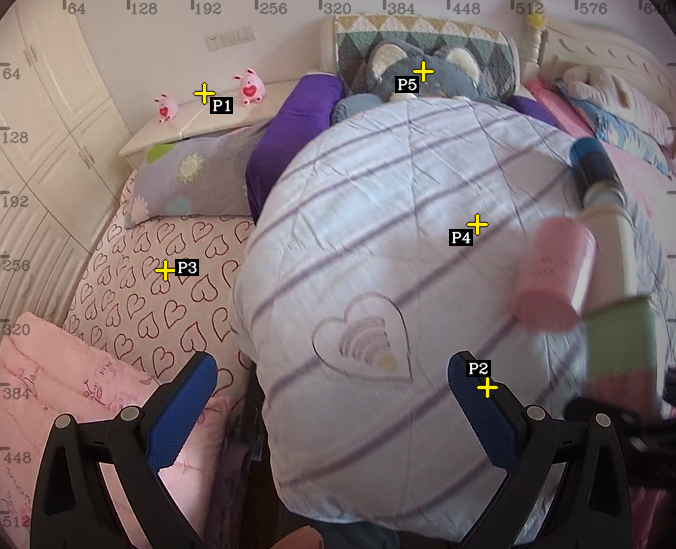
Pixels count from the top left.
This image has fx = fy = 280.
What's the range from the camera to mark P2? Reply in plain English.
Around 8.0 centimeters.
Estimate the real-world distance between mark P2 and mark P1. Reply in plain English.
It comes to 160.2 centimeters.
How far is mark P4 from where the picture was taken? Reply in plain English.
22.9 centimeters.
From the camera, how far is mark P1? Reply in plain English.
That's 110.6 centimeters.
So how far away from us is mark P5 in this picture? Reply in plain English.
Looks like 67.0 centimeters.
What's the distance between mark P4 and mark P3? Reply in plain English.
~89.2 centimeters
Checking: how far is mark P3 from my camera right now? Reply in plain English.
Somewhere near 79.2 centimeters.
